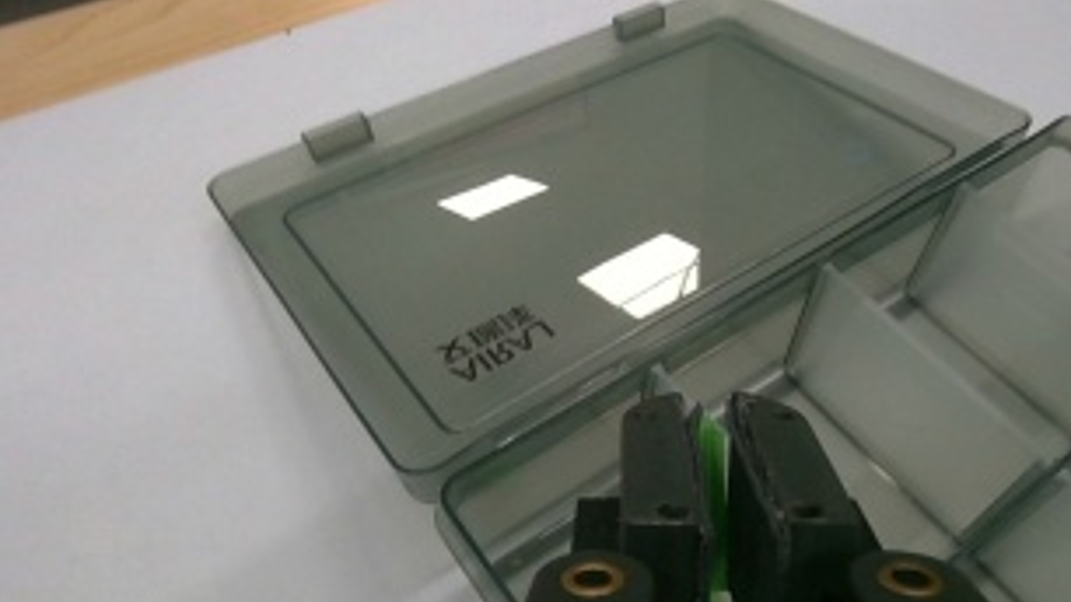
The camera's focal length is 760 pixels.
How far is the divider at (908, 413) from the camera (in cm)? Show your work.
Real size ≈ 5.6 cm
Opposite edges: (809, 330), (1002, 491)
Apparent size = √((1002 - 809)² + (491 - 330)²) = 251 px
Depth = focal length · real size / apparent size = 760 · 5.6 / 251 = 17.0 cm
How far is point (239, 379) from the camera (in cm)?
19.4
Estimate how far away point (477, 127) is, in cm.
24.1
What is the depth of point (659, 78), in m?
0.261
